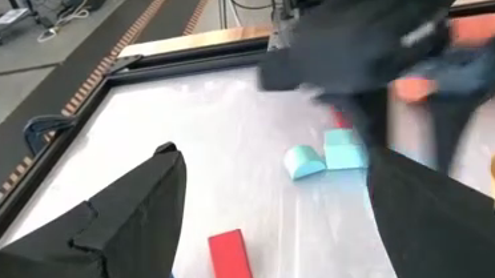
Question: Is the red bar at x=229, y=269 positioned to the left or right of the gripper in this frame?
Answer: Left, as far as I can tell.

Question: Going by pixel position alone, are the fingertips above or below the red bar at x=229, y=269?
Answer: In the image, the fingertips are above the red bar at x=229, y=269.

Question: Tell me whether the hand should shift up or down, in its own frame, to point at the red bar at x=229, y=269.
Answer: You'd move down.

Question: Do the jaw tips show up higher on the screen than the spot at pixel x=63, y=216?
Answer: Yes.

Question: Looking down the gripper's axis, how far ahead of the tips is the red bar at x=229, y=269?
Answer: I'd say 17.7 cm.

